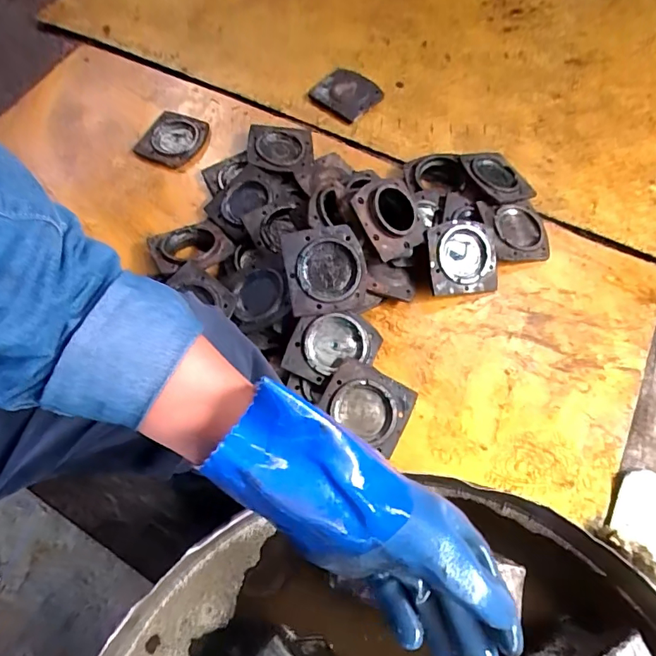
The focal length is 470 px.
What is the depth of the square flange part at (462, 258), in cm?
102.1
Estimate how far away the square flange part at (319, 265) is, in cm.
91.8
